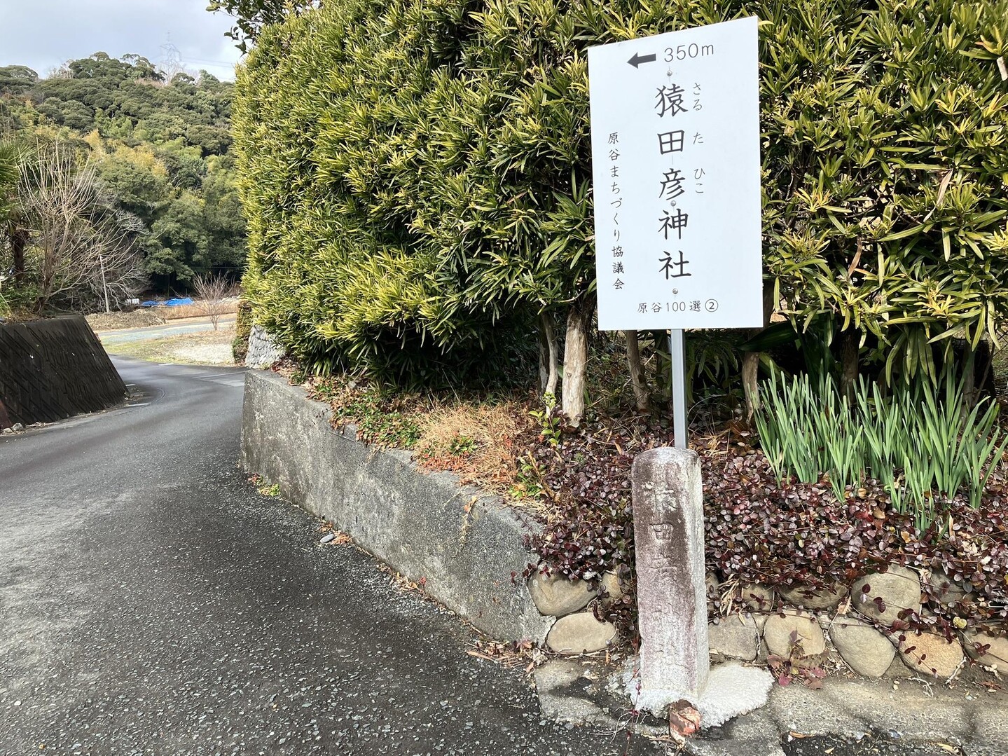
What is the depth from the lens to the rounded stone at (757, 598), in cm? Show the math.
Opposite edges: (741, 595), (774, 595)
True size across the view ≈ 14.2 cm
Size in pixels = 774 - 741 = 33 px
Focal length ≈ 610 px
Distance = focal length × true size / size in pixels = 610 × 14.2 / 33 = 262.5 cm
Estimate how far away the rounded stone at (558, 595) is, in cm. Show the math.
Opposite edges: (528, 579), (596, 595)
True size across the view ≈ 32.2 cm
Size in pixels = √((596 - 528)² + (595 - 579)²) = 70 px
Distance = focal length × true size / size in pixels = 610 × 32.2 / 70 = 280.6 cm
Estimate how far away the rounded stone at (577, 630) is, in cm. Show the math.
Opposite edges: (546, 639), (616, 630)
True size across the view ≈ 32.7 cm
Size in pixels = √((616 - 546)² + (639 - 630)²) = 71 px
Distance = focal length × true size / size in pixels = 610 × 32.7 / 71 = 280.9 cm
